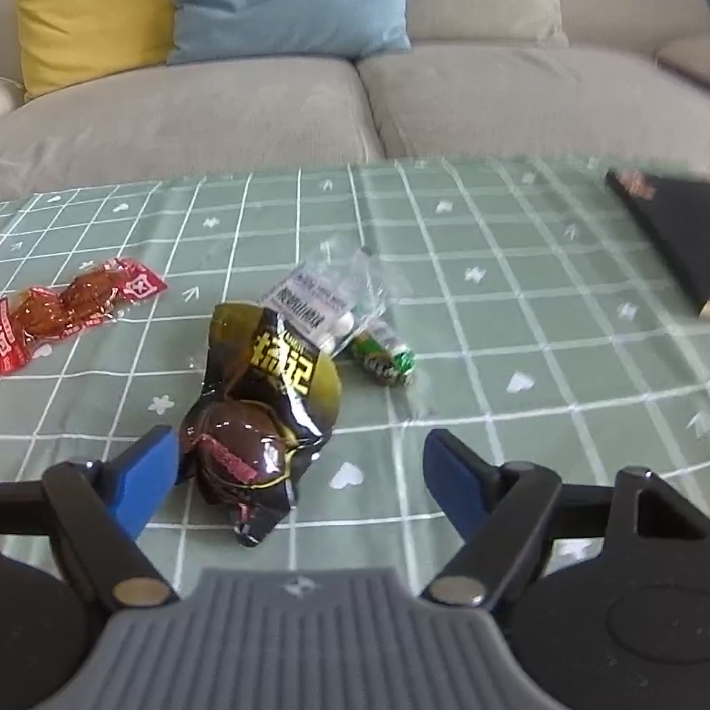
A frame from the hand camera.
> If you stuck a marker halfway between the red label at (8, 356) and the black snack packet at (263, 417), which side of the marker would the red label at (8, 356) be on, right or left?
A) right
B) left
B
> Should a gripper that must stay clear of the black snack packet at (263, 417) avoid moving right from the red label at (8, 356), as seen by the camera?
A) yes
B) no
A
